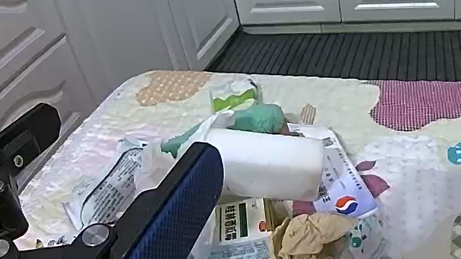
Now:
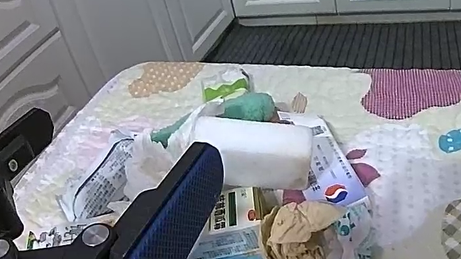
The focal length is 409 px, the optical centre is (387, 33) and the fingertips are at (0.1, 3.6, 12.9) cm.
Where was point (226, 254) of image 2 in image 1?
out of view
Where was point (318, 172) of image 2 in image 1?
[328, 184]
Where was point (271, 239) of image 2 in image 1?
[283, 250]
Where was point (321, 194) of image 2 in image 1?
[332, 205]
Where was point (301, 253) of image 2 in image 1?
out of view
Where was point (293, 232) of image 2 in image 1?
[305, 244]
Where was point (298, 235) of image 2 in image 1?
[309, 246]
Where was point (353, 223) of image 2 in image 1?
[365, 235]
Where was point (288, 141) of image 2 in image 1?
[298, 153]
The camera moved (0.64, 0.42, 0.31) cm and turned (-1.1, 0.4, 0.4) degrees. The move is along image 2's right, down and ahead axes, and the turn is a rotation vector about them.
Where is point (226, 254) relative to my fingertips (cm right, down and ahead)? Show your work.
In image 1: out of view, so can't triangulate
Estimated depth ≈ 24.5 cm
Right of the camera ≈ -11.5 cm
Down from the camera ≈ 15.9 cm
Offset = (right, down, depth) - fingertips = (-11.5, 15.9, 24.5) - (0.1, 3.6, 12.9) = (-11.6, 12.3, 11.6) cm
Is that point where the fingertips would close? no
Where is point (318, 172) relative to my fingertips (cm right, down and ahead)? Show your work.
In image 1: (328, 184)
Lens distortion: small
Without the rotation = (328, 184) rotated by (1.1, -0.4, -0.4) degrees = (327, 176)
Shift in x = 327 - 318 = 9 px, too small to triangulate
Estimated depth ≈ 32.3 cm
Right of the camera ≈ -5.7 cm
Down from the camera ≈ 11.7 cm
Offset = (right, down, depth) - fingertips = (-5.7, 11.7, 32.3) - (0.1, 3.6, 12.9) = (-5.8, 8.1, 19.4) cm
Is that point where the fingertips would close? no
